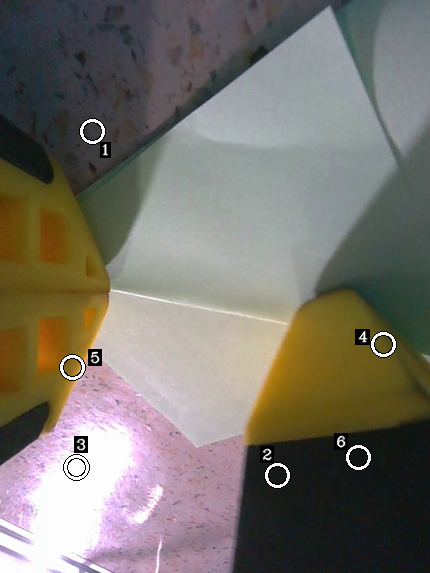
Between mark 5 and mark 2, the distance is 5 centimeters.
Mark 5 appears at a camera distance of 7 centimeters.
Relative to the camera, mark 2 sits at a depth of 6 centimeters.
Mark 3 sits 16 centimeters from the camera.
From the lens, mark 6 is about 6 centimeters away.
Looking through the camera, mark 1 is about 7 centimeters away.
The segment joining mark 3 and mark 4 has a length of 15 centimeters.
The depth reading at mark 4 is 6 centimeters.
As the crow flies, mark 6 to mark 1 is 8 centimeters.
